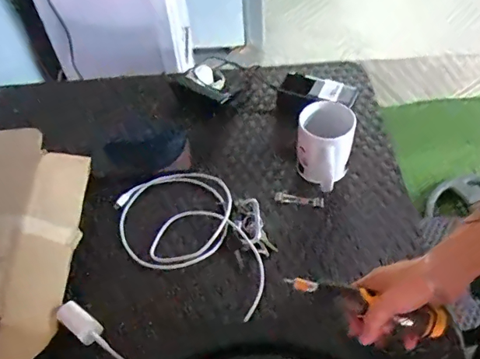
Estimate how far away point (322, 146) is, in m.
0.646
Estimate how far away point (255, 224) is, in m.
0.656
